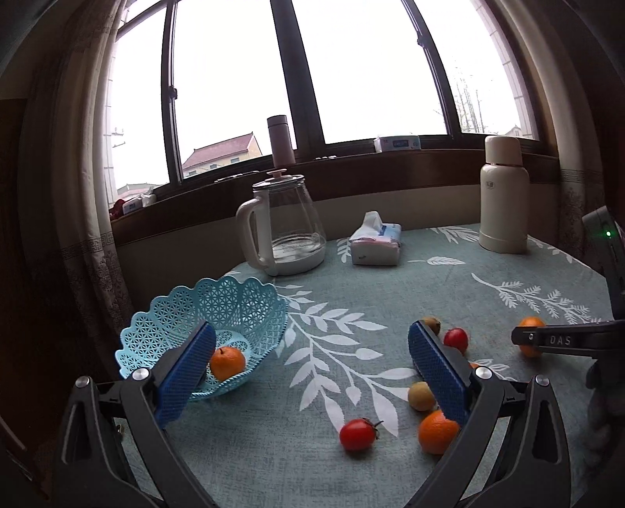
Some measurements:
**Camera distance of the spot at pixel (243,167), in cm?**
About 79.6cm from the camera.

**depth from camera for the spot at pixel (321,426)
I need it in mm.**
It's about 167mm away.

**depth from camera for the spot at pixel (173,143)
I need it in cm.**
Roughly 75.6cm from the viewpoint.

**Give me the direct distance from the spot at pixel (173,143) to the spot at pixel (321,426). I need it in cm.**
It comes to 99.4cm.

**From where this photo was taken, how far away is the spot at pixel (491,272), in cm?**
Roughly 32.3cm from the viewpoint.

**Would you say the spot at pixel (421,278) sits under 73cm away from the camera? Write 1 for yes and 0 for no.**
1

